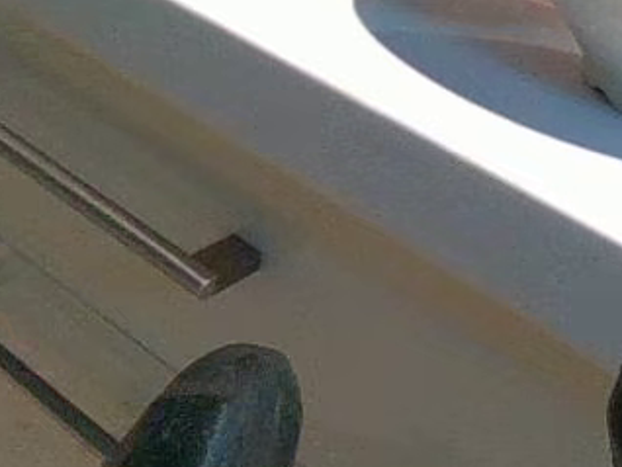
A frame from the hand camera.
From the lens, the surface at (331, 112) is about 10 inches away.
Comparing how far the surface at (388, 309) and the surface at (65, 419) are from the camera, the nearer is the surface at (388, 309).
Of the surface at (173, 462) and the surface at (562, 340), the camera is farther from the surface at (562, 340).
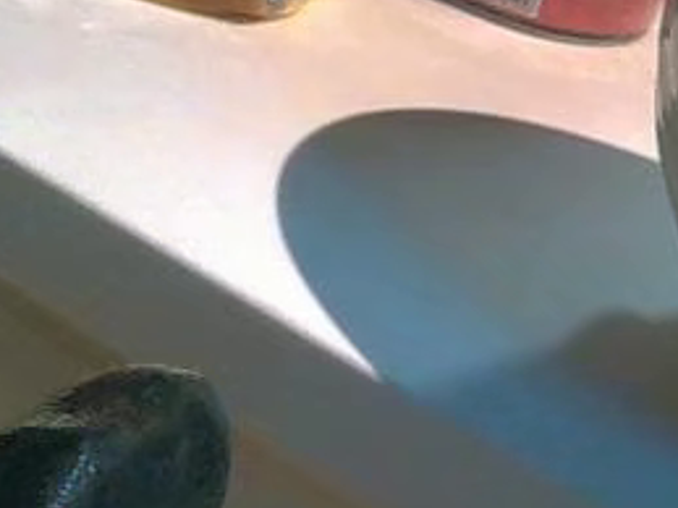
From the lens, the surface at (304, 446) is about 9 inches away.
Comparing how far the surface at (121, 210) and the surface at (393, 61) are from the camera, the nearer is the surface at (121, 210).
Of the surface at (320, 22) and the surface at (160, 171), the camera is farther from the surface at (320, 22).
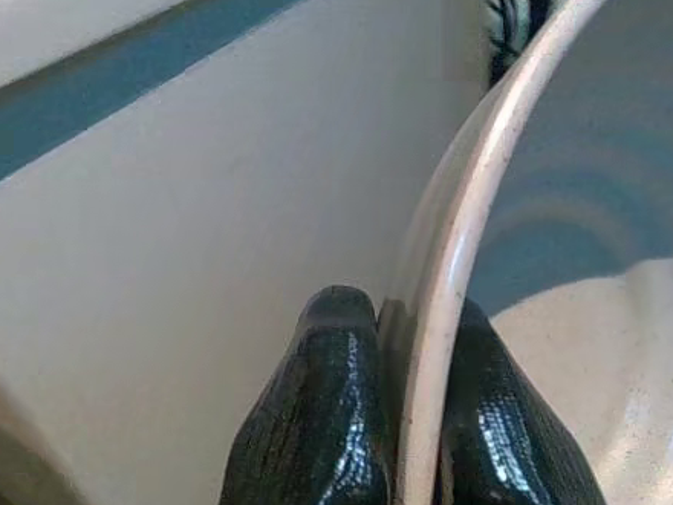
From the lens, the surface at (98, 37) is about 14 inches away.
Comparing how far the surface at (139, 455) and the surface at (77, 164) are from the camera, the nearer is the surface at (77, 164).
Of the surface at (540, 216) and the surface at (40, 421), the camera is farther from the surface at (40, 421).
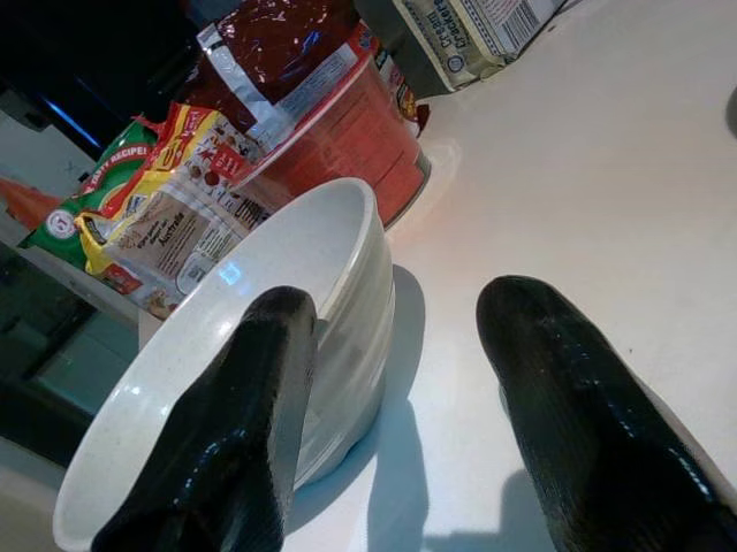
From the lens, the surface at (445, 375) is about 7 inches away.
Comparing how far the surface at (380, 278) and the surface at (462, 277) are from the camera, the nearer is the surface at (380, 278).
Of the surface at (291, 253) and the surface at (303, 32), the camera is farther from the surface at (303, 32).
